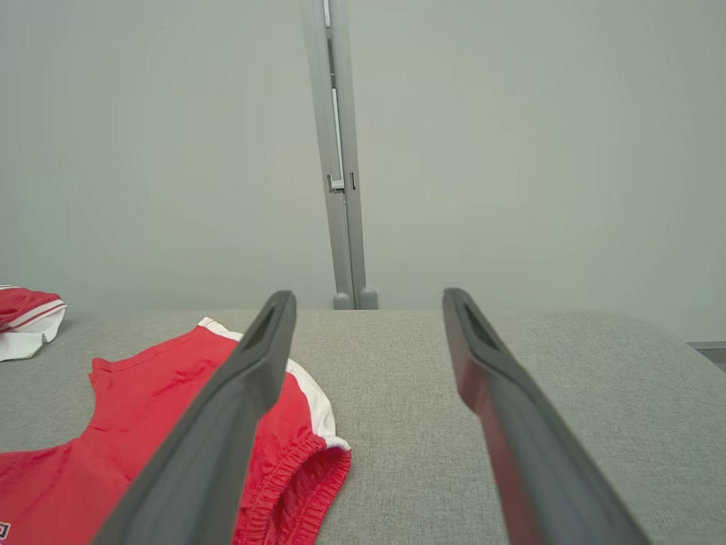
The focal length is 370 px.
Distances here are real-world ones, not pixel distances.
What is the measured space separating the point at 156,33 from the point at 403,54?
1.435 ft

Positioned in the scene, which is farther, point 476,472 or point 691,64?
point 691,64

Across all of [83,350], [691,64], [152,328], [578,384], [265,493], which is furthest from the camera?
[691,64]

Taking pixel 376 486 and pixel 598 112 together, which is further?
pixel 598 112

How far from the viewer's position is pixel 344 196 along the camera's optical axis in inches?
28.89

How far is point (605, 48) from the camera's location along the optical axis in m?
0.601

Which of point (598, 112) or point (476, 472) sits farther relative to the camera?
point (598, 112)

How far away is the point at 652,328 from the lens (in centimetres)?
43.4

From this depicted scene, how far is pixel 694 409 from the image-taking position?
30.5 centimetres

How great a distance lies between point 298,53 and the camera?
63.1 cm

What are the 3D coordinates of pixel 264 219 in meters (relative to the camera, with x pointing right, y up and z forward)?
(-0.202, 0.107, 0.754)

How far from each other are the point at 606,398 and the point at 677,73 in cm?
61.6

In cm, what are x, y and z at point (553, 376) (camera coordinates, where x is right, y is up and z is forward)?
(17.7, -9.6, 34.6)

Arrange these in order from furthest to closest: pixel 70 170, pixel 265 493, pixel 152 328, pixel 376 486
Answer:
pixel 70 170 → pixel 152 328 → pixel 376 486 → pixel 265 493

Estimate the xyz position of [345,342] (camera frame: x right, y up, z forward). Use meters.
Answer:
(-0.019, -0.078, 0.416)

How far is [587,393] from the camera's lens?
0.325m

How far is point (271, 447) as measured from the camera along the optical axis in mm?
254

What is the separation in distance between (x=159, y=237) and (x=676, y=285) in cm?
109.0

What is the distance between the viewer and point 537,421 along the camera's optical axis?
67mm

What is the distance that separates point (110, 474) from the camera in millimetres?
247

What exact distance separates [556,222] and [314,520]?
688 mm

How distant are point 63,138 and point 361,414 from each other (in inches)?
32.61

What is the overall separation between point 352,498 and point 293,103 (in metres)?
0.629
